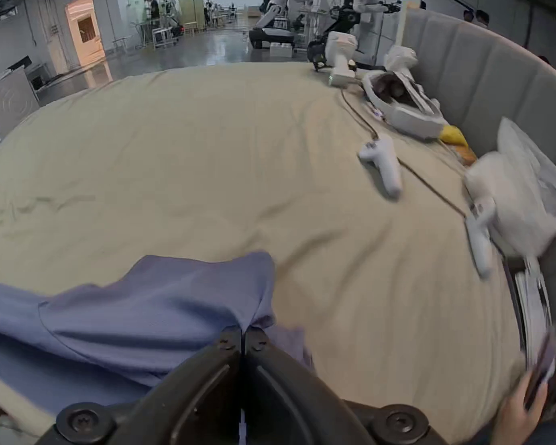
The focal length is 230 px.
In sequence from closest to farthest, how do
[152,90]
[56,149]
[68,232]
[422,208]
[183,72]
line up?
[68,232] < [422,208] < [56,149] < [152,90] < [183,72]

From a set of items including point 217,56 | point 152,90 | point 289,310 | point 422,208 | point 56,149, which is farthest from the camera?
point 217,56

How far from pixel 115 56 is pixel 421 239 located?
722.9 cm

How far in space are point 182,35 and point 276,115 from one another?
6619mm

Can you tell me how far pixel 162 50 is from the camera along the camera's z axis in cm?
350.8

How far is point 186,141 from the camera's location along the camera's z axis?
0.380 m

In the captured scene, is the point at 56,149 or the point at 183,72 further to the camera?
the point at 183,72

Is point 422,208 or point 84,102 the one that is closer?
point 422,208

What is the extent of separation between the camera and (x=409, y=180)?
364 millimetres

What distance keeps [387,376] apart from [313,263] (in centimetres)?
14.8

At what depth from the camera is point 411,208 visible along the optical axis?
0.322 metres

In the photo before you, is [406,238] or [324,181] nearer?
[406,238]

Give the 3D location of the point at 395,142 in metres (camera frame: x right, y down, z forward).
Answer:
(0.257, -0.170, 0.438)

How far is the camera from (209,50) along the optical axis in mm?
3130

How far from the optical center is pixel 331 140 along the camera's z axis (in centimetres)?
41.0

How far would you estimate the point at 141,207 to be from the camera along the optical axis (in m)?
0.278

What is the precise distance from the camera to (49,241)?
0.734ft

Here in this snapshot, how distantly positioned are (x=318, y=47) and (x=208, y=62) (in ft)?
5.320

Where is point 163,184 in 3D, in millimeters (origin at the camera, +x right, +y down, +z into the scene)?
(-169, -59, 308)

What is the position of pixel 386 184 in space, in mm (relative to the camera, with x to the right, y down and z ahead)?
(175, -60, 339)

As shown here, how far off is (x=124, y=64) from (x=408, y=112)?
5.096m

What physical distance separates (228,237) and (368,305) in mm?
177

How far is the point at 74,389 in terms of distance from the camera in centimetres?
10.4
